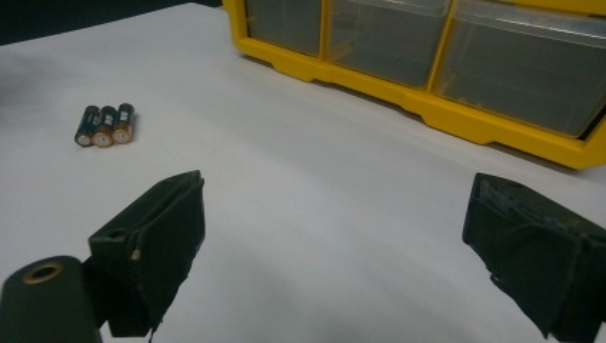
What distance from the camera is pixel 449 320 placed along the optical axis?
0.523 ft

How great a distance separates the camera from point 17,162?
0.249 meters

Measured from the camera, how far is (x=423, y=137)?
0.918 feet

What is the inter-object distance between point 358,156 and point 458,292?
12.5 cm

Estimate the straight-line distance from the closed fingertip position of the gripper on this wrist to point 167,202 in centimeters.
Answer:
5.6

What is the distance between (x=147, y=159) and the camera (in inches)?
9.98

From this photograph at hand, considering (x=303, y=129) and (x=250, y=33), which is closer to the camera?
(x=303, y=129)

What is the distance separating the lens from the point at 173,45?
44.7cm

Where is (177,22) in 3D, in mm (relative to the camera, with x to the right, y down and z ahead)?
(-213, -255, 527)

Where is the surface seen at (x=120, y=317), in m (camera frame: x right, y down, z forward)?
(-0.039, 0.031, 0.066)

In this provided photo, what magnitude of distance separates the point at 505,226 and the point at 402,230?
0.420 feet

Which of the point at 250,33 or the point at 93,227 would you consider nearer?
the point at 93,227

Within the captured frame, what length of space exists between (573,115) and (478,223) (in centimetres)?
21.2

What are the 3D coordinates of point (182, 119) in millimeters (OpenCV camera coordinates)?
(-116, -50, 299)

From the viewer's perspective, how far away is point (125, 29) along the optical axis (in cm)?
49.8

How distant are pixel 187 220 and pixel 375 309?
0.123 meters

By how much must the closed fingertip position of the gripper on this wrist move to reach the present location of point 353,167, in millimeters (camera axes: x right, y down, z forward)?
(32, -9, 136)

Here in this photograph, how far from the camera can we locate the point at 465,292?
0.560 feet

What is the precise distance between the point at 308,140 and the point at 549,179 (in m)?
0.193

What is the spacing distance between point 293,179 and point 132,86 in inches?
9.43

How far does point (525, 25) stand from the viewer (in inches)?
8.47

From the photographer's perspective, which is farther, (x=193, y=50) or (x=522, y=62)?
(x=193, y=50)

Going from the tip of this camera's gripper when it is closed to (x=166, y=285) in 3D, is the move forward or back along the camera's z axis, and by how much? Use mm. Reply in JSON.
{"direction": "back", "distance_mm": 40}

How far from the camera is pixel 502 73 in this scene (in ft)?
0.794

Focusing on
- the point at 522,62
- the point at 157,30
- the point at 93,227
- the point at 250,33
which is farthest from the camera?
the point at 157,30

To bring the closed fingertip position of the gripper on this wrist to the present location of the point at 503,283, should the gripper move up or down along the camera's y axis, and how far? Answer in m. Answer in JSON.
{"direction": "down", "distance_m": 0.022}

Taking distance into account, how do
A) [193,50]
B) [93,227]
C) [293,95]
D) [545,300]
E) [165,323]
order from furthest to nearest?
[193,50]
[293,95]
[93,227]
[165,323]
[545,300]
